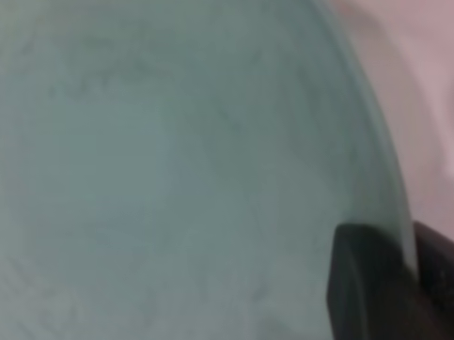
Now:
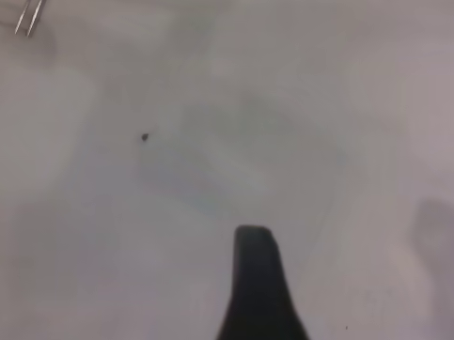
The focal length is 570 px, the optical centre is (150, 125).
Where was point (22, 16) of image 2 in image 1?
out of view
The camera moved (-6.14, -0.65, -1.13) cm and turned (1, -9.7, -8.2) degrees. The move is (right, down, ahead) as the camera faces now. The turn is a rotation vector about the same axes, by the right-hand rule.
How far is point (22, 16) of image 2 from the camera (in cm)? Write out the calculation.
Match in image 1: out of view, so can't triangulate
Depth ≈ 40.4 cm
